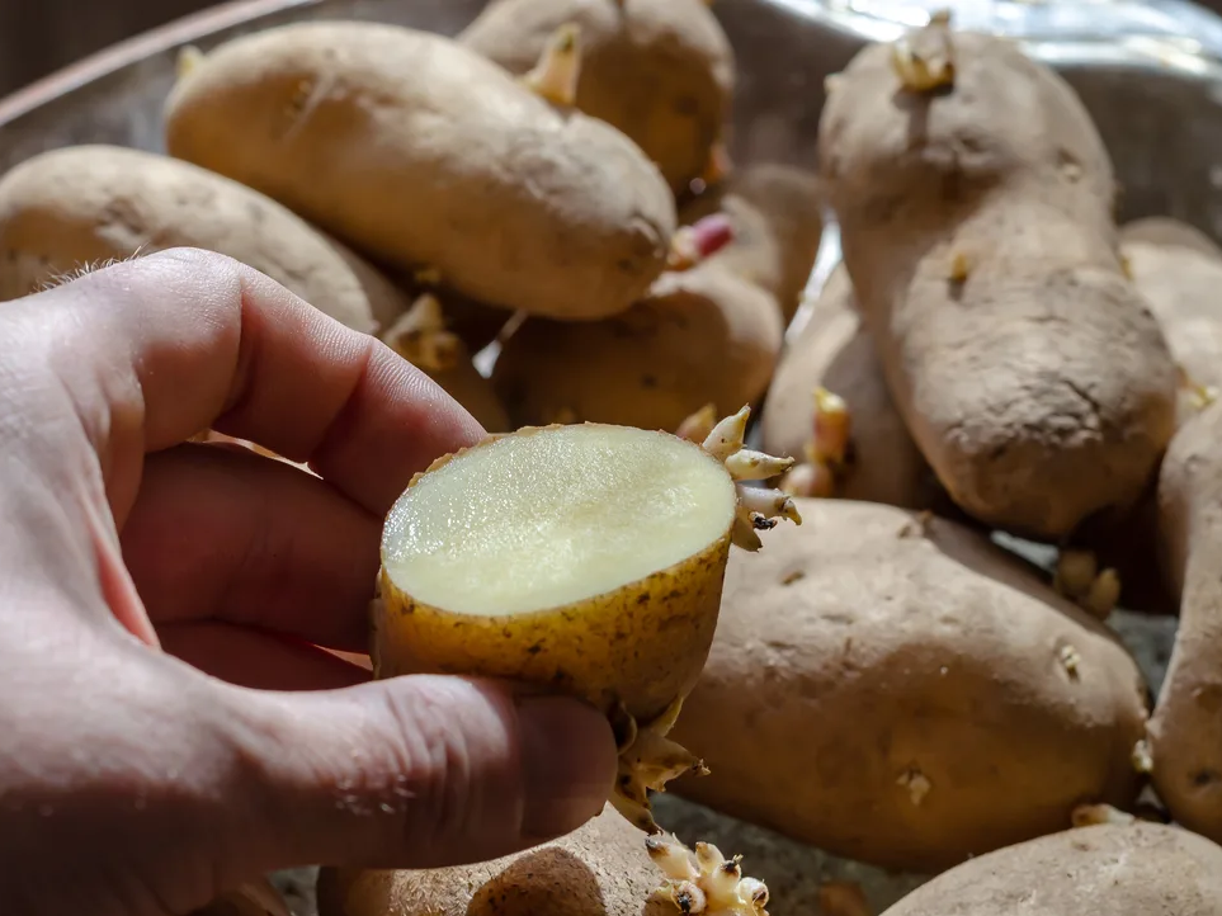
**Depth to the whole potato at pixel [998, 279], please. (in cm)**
40.3 cm

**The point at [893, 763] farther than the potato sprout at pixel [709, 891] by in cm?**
5.1 cm

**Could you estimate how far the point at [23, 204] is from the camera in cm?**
39.7 cm

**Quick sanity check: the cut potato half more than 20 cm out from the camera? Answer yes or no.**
Yes

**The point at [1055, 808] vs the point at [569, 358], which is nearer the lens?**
The point at [1055, 808]

